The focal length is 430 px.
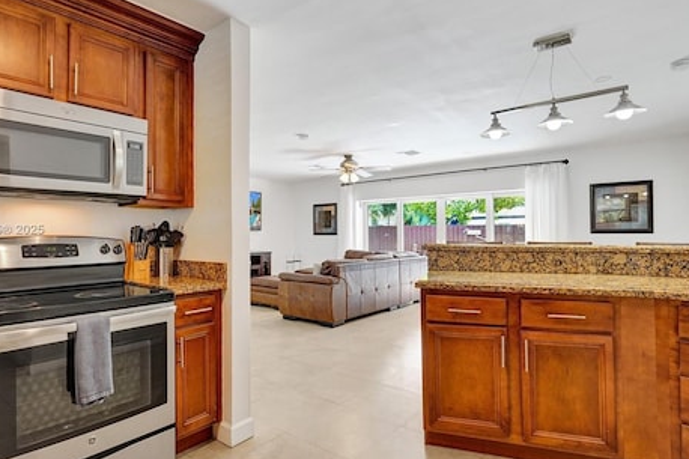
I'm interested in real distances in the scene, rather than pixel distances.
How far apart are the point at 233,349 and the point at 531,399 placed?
5.26 feet

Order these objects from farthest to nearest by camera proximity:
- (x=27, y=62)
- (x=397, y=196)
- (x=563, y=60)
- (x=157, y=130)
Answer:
(x=397, y=196) > (x=563, y=60) > (x=157, y=130) > (x=27, y=62)

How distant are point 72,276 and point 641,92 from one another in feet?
15.9

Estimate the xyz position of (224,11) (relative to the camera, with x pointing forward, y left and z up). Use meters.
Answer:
(2.42, 0.68, 1.24)

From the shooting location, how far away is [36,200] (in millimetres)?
2267

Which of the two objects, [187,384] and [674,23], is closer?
[187,384]

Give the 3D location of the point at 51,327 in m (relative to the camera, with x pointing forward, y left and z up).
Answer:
(1.64, 1.15, -0.38)

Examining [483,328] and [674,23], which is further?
[674,23]

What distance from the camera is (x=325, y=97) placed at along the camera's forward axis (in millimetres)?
4041

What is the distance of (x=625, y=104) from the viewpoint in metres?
2.99

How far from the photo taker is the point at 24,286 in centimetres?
203

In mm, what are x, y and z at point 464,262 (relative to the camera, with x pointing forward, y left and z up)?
(2856, -788, -219)

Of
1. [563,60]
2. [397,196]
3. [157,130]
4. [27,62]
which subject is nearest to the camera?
[27,62]

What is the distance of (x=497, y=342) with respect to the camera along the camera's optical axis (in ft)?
7.34

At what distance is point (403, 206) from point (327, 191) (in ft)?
6.08

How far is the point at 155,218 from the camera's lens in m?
2.77

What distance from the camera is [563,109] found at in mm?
4583

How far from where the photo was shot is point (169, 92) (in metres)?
2.60

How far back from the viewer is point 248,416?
8.20 feet

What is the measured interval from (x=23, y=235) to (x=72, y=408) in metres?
0.98

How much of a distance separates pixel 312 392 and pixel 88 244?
1.85 meters

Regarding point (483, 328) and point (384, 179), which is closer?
point (483, 328)

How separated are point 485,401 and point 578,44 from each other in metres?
2.46
